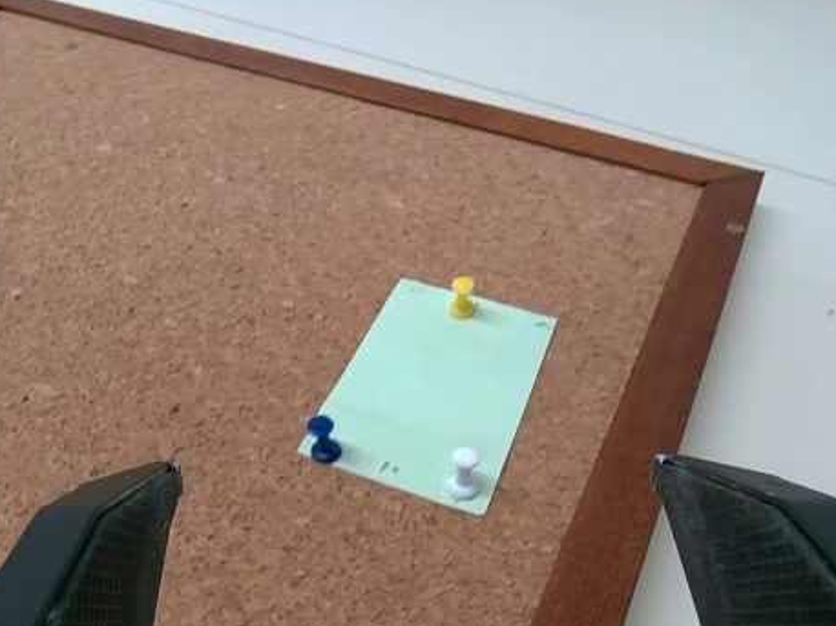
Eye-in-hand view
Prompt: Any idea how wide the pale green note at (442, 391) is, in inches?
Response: 2.0

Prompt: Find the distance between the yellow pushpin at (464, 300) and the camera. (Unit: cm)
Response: 21.3

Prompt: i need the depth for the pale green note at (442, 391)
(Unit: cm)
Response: 19.9

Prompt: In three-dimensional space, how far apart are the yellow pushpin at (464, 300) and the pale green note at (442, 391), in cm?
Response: 3.3

